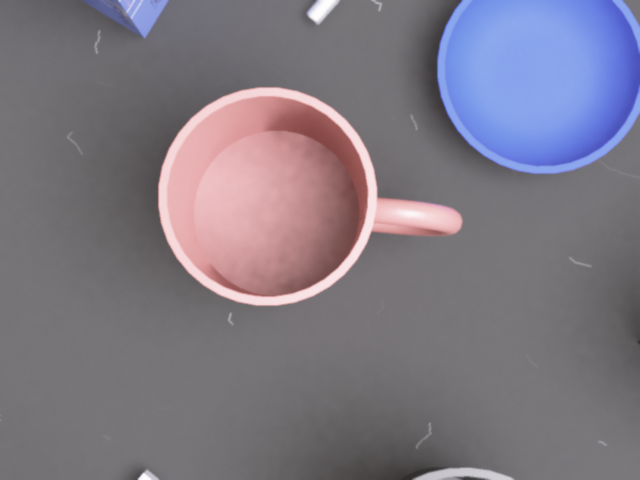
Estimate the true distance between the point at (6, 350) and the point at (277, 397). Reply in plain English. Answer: The direct distance between the point at (6, 350) and the point at (277, 397) works out to 12.3 cm.
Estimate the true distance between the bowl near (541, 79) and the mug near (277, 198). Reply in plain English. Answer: The direct distance between the bowl near (541, 79) and the mug near (277, 198) works out to 13.0 cm.
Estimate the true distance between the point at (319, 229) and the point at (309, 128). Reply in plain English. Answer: The direct distance between the point at (319, 229) and the point at (309, 128) works out to 5.2 cm.
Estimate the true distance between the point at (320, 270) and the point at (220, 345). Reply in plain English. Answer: The direct distance between the point at (320, 270) and the point at (220, 345) works out to 5.6 cm.
